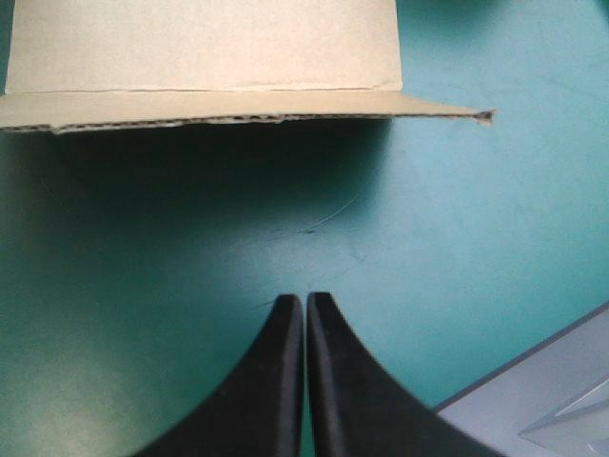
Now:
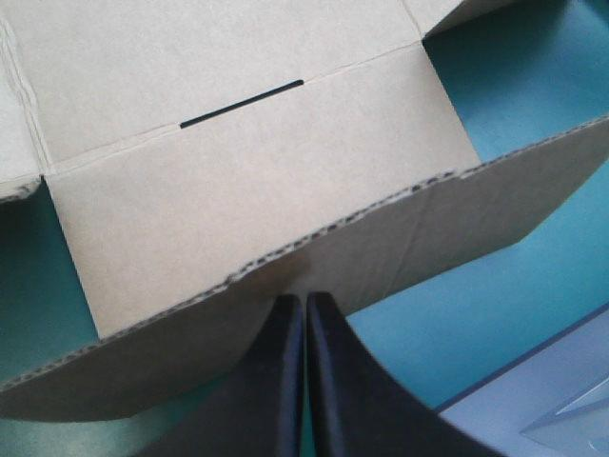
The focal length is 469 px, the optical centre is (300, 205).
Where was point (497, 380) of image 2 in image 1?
[496, 380]
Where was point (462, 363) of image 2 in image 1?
[462, 363]
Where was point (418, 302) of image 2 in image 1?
[417, 302]
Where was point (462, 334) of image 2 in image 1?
[461, 334]
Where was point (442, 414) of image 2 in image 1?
[441, 413]
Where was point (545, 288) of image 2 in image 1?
[544, 288]
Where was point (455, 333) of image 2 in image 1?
[454, 333]
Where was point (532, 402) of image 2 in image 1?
[531, 402]
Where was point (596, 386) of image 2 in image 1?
[595, 386]
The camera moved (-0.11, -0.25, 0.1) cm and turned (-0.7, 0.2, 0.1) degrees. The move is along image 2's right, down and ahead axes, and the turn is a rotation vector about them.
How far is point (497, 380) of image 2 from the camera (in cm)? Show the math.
Match in image 1: (496, 380)
Lens distortion: small
With the camera's turn undone = (496, 380) rotated by (0.7, -0.2, -0.1) degrees = (494, 373)
Parallax in y = 373 − 380 = -7 px, too small to triangulate
Depth by eye ≈ 19.1 cm
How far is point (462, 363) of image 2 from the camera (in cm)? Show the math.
Match in image 1: (462, 363)
Lens distortion: small
With the camera's turn undone = (462, 363) rotated by (0.7, -0.2, -0.1) degrees = (460, 356)
Parallax in y = 356 − 363 = -7 px, too small to triangulate
Depth by eye ≈ 19.2 cm
